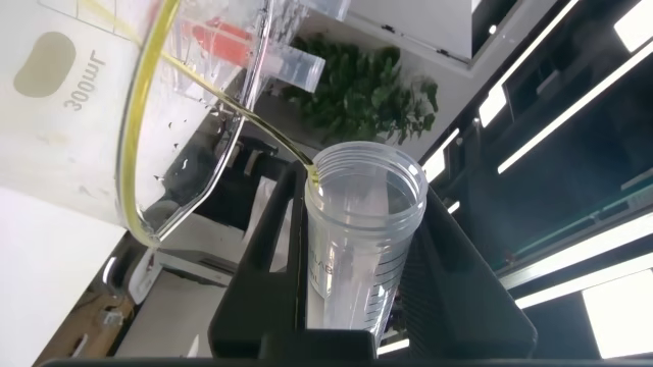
Q1. I'd like the distance from the camera to the point at column 250, row 142.
A) 5.4 metres B) 2.5 metres
A1. B

Q2. Relative to the camera, is the point at column 105, row 283 farther off than the point at column 407, row 50?
A) Yes B) No
A2. B

Q3. Depth estimate for the point at column 386, row 21, please.
A) 0.8 metres B) 1.5 metres C) 5.3 metres D) 2.8 metres
A3. D

Q4. Need depth of the point at column 339, row 106 from the camera.
A) 2.9 metres B) 1.4 metres C) 2.0 metres
A4. A

